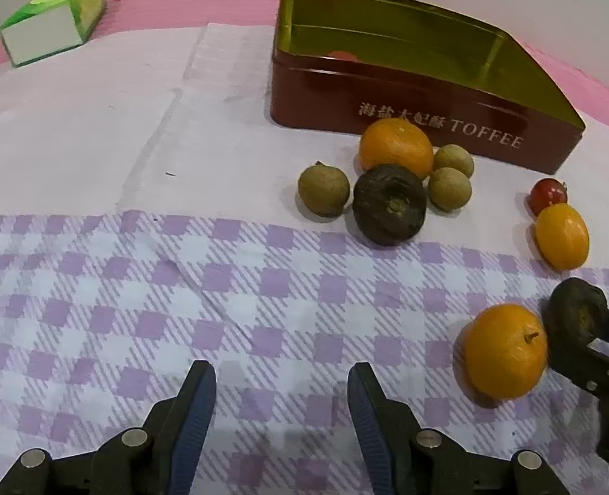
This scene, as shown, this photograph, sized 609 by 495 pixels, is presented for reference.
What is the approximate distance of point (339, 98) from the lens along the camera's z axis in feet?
0.647

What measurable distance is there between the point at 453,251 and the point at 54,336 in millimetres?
205

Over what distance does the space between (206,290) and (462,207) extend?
15.2 centimetres

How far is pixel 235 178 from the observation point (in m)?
0.189

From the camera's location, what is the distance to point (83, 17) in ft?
0.890

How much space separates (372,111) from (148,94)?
162 millimetres

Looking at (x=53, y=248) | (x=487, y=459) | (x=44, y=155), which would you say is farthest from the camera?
(x=44, y=155)

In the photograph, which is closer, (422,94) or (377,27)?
(422,94)

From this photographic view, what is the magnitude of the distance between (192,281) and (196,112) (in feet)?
0.413

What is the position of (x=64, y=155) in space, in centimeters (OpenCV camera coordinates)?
(-15.7, -6.5, 19.1)

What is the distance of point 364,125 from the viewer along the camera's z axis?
0.213 metres

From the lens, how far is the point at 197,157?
195 millimetres

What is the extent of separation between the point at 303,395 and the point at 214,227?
9.0 centimetres

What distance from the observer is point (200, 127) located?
0.689ft

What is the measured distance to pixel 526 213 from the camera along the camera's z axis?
205mm

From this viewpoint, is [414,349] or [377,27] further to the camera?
[377,27]

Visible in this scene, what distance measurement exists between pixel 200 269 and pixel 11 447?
0.129 meters

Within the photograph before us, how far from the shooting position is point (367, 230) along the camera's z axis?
0.169 meters

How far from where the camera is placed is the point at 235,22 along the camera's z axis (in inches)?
12.17

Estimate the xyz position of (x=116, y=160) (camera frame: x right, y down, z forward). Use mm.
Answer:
(-113, -55, 191)

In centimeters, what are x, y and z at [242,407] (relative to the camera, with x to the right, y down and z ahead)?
(-2.4, 6.3, 12.9)

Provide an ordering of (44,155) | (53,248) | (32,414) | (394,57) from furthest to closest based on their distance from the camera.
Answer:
(394,57) → (44,155) → (53,248) → (32,414)
